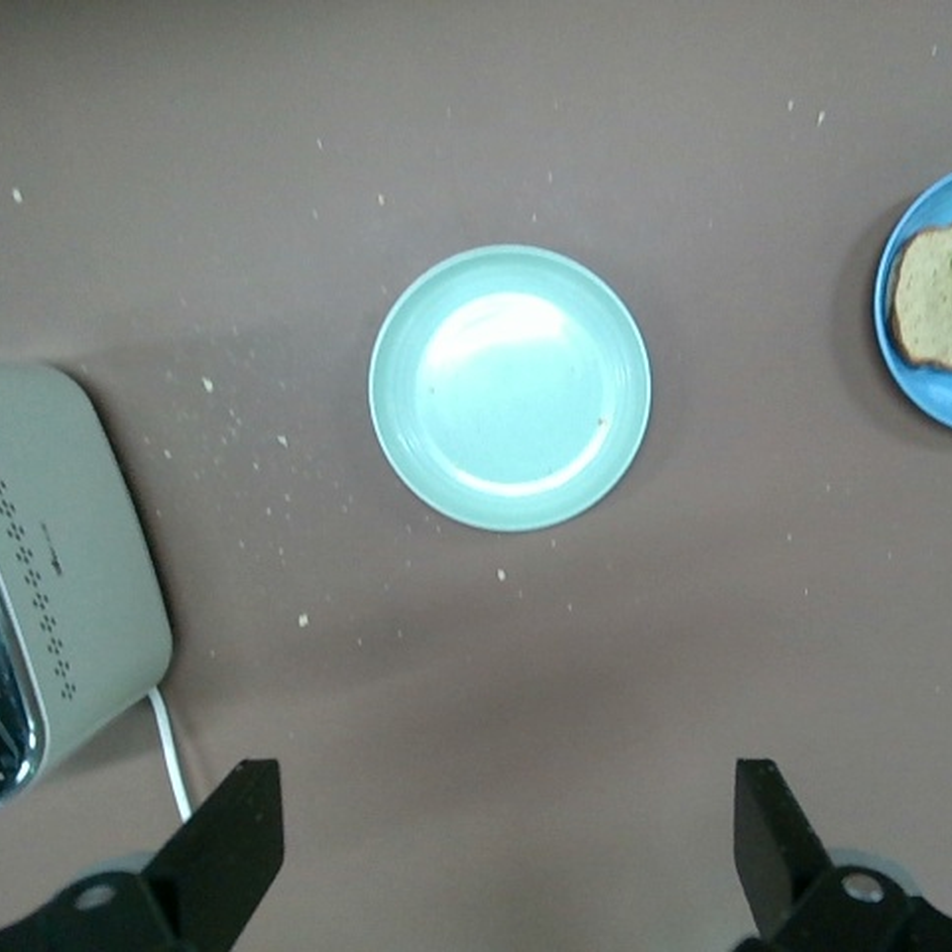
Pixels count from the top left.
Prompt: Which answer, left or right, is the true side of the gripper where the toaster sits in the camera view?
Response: left

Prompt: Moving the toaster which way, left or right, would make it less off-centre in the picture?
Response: right

